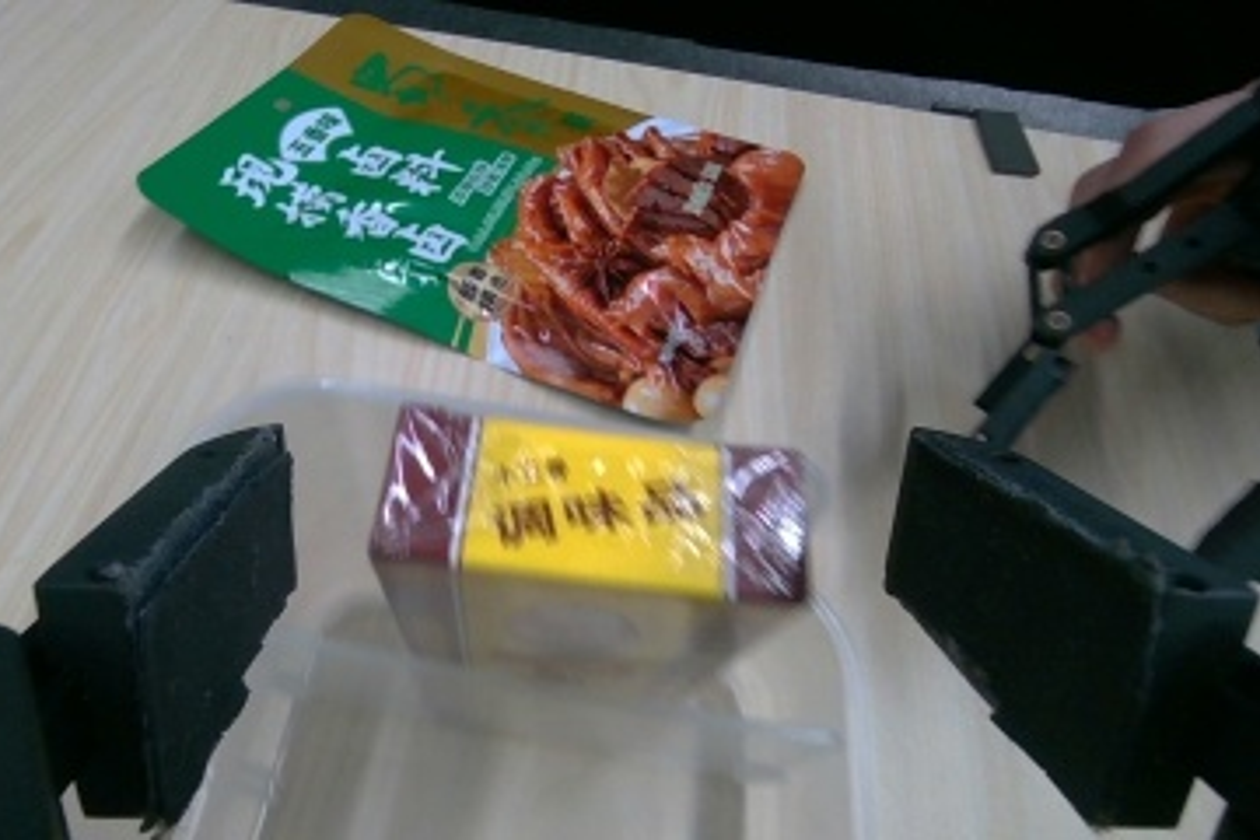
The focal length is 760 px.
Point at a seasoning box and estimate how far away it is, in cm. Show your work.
Location: (589, 554)
Opposite edges: (371, 528), (805, 582)
Apparent size = √((805 − 371)² + (582 − 528)²) = 437 px
Real size ≈ 6.0 cm
Distance = focal length × real size / apparent size = 760 × 6.0 / 437 = 10.4 cm
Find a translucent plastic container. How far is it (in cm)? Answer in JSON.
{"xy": [386, 743], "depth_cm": 20.2}
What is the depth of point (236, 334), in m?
0.275
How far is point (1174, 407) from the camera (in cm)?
27.9
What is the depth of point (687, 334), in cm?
27.5
